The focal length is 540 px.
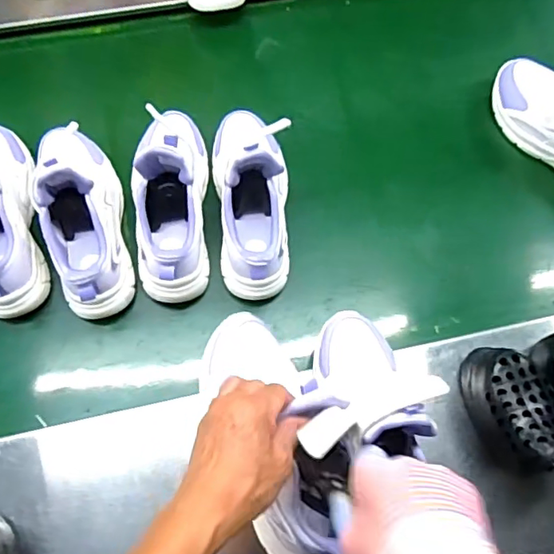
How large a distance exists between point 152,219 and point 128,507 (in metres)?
0.320

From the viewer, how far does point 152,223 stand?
2.125ft

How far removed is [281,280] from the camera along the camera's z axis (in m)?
0.653

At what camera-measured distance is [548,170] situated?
77.8 centimetres

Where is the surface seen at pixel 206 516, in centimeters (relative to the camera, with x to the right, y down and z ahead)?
(-4.8, 16.2, 36.4)

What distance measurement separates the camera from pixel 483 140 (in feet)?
2.534

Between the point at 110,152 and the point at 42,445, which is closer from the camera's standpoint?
the point at 42,445

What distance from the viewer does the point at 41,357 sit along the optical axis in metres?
0.658

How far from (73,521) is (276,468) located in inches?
11.26

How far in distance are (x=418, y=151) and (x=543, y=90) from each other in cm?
17.6

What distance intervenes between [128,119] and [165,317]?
295 millimetres

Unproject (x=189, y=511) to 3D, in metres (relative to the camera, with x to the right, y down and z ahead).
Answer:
(-0.059, 0.159, 0.365)

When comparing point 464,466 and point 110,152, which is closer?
point 464,466

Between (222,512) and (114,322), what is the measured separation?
35.2 cm

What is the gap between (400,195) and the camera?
760 mm

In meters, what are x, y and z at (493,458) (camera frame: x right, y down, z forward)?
(0.236, 0.198, 0.593)

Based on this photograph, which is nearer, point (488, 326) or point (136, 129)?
point (488, 326)

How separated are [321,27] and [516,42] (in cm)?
30.3

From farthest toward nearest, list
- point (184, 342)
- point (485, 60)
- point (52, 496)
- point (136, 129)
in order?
point (485, 60), point (136, 129), point (184, 342), point (52, 496)

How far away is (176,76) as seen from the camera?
784 millimetres

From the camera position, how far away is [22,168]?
0.662 m

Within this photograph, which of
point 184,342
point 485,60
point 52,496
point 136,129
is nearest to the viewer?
point 52,496

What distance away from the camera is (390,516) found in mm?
352
